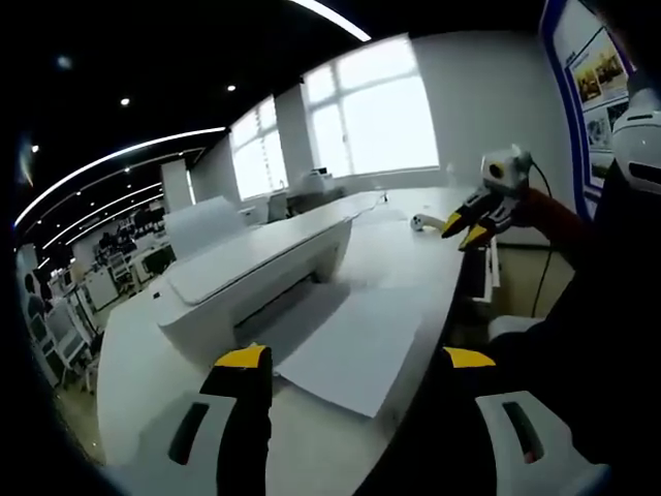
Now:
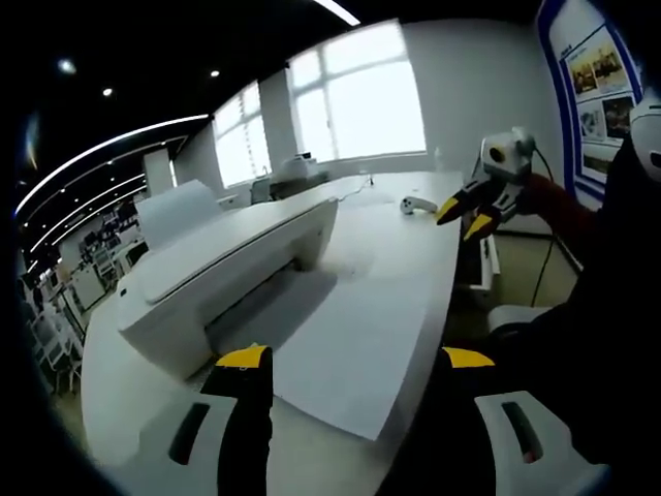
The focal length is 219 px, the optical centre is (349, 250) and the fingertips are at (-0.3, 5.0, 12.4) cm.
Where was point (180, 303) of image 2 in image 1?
[216, 306]
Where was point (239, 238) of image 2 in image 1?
[265, 253]
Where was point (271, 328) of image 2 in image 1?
[289, 332]
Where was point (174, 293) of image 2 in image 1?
[212, 297]
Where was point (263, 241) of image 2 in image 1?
[287, 257]
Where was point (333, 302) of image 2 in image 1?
[346, 310]
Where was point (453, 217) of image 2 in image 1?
[457, 231]
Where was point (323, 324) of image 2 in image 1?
[337, 328]
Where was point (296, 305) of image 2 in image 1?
[313, 312]
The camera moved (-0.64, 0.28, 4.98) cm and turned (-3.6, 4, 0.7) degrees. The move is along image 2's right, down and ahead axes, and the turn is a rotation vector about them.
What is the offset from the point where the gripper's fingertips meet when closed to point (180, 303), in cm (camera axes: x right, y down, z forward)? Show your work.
In image 1: (216, 306)
Lens distortion: too large to triangulate
Depth by eye ≈ 16.9 cm
Right of the camera ≈ -17.4 cm
Down from the camera ≈ 5.4 cm
From the fingertips = (right, down, depth) - fingertips = (-17.4, 5.4, 16.9) - (-0.3, 5.0, 12.4) = (-17.1, 0.4, 4.5) cm
Between the fingers? no
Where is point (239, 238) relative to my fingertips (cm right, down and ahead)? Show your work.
In image 1: (265, 253)
Lens distortion: small
Corrected for the turn = (265, 253) rotated by (3.6, -4, -0.7) degrees = (247, 240)
Parallax in x = 247 - 239 = 8 px, too small to triangulate
Depth by eye ≈ 26.6 cm
Right of the camera ≈ -14.8 cm
Down from the camera ≈ -1.6 cm
From the fingertips = (right, down, depth) - fingertips = (-14.8, -1.6, 26.6) - (-0.3, 5.0, 12.4) = (-14.5, -6.6, 14.2) cm
Between the fingers? no
